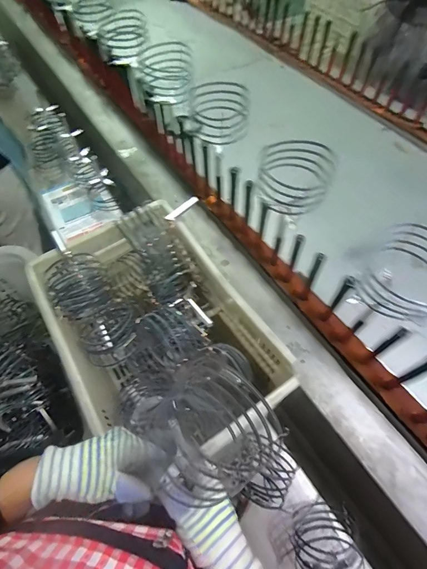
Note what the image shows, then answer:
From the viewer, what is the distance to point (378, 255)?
0.807 metres

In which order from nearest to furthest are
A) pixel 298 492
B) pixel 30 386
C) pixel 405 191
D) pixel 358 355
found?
1. pixel 358 355
2. pixel 298 492
3. pixel 30 386
4. pixel 405 191

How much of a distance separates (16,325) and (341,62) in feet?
4.481

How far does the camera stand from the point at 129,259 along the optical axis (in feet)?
2.289

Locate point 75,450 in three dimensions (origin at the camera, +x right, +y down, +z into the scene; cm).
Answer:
(-14.9, 18.0, 33.7)

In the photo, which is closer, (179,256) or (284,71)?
(179,256)

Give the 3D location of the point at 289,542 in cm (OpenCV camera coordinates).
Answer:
(15.1, 51.2, 62.0)

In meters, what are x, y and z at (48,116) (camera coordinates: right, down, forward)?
(-0.632, -0.643, 1.197)

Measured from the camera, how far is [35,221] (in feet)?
3.630

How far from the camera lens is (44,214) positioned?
1.078m

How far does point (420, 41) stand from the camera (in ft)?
4.287

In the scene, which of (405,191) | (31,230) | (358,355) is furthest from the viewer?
(31,230)

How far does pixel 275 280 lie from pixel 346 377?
0.773 ft

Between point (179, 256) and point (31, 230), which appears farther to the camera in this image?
point (31, 230)

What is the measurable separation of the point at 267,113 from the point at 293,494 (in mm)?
1239

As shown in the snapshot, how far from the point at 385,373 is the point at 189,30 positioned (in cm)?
159.3

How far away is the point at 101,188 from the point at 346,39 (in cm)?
94.1

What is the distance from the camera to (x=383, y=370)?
0.537 m

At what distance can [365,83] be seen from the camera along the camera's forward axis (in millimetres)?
1018

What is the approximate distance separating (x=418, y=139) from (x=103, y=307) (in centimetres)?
103.3

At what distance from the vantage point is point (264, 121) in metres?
1.213

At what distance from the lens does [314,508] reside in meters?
0.623

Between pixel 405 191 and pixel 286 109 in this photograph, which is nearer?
pixel 405 191
